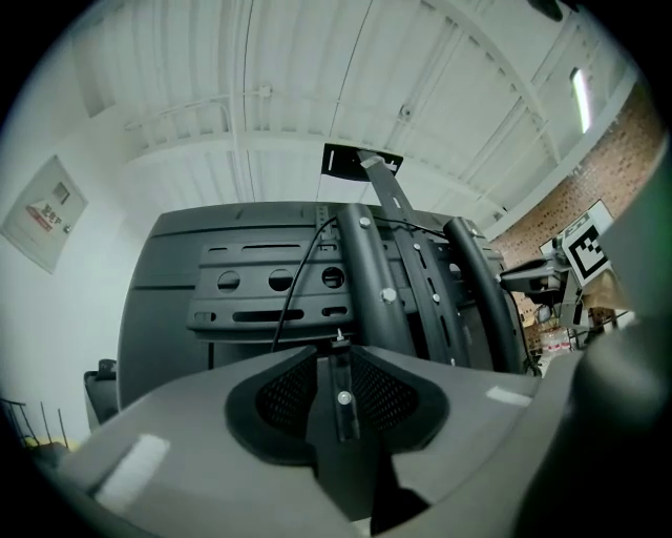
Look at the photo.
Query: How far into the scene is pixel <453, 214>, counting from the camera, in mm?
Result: 2290
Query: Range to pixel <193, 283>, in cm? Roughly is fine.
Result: 24
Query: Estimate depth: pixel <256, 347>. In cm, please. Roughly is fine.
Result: 22
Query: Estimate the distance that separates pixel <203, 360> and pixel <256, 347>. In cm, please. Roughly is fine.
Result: 10
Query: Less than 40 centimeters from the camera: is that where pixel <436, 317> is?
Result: yes
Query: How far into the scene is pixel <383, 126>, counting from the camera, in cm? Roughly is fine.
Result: 112
